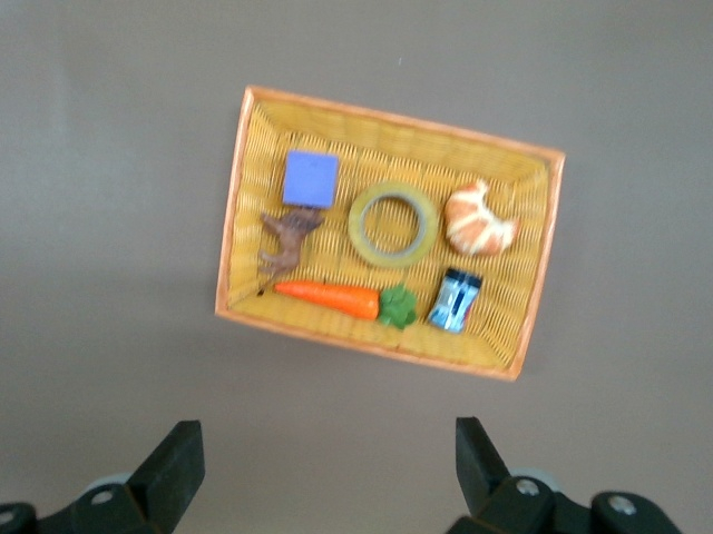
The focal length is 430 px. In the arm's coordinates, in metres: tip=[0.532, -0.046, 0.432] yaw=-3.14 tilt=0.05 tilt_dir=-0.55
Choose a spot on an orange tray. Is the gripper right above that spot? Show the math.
Orange tray: pixel (240, 211)
Spot straight below the gripper: (362, 284)
Offset right in the picture: about -0.148 m
Offset up in the picture: about 0.098 m
Picture right, in the arm's axes = (cos(yaw), sin(yaw)) = (cos(-3.14), sin(-3.14)) = (-1.000, -0.002)
Picture up, in the arm's axes = (-sin(yaw), cos(yaw)) = (0.002, -1.000)
Move = offset right * picture right + offset up * picture up = -0.148 * (-1.000, -0.002) + 0.098 * (0.002, -1.000) = (0.148, -0.098) m
Goal = tip + move = (0.532, -0.046) + (0.148, -0.098) = (0.680, -0.144) m
Length of the move = sqrt(0.148^2 + (-0.098)^2) = 0.178 m
Lined up (within 0.02 m)? 0.178 >= 0.02, so no
